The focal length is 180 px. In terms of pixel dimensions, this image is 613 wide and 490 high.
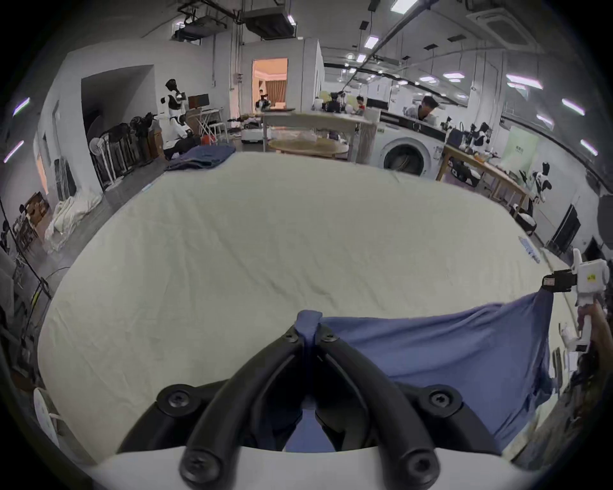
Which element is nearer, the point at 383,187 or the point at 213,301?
the point at 213,301

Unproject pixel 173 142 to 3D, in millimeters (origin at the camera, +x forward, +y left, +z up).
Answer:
(2312, 2369, 1832)

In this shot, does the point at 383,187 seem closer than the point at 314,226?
No

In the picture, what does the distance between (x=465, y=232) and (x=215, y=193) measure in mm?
797

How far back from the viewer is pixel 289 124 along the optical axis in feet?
3.933

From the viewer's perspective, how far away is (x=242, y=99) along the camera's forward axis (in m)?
4.307

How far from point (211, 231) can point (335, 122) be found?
1.262m

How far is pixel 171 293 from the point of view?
0.240m

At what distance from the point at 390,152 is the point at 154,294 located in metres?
1.512

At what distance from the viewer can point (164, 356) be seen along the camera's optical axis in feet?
0.558

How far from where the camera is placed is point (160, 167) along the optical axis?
236.3 cm

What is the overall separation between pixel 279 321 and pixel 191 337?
132 mm

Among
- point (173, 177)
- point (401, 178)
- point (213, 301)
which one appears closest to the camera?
point (213, 301)

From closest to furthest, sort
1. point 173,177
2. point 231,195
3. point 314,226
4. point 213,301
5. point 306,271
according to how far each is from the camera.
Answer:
point 213,301 < point 306,271 < point 314,226 < point 231,195 < point 173,177

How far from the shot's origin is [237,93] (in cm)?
403.6

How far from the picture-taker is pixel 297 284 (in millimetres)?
289

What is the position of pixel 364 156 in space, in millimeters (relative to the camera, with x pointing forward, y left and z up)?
(1331, -470, 734)

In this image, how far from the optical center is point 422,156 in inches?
44.35

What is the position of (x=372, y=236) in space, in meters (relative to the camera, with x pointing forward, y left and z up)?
(0.393, -0.149, 0.021)

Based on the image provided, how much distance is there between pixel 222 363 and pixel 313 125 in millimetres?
1472

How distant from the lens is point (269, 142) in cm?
151.3

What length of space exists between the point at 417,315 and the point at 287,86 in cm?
636.1
